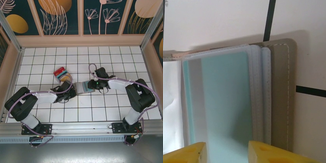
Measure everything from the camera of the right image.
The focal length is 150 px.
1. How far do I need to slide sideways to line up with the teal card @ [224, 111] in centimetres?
left by 0.2 centimeters
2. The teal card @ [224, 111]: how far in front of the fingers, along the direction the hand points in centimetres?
2.5 centimeters
